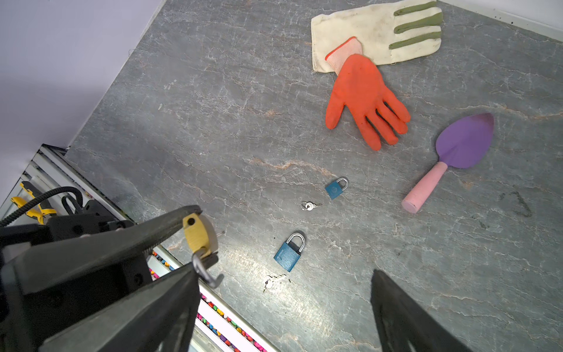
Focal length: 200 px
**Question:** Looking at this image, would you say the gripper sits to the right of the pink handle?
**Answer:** No

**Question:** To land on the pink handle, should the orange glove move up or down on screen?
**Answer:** Down

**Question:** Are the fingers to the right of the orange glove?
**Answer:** No

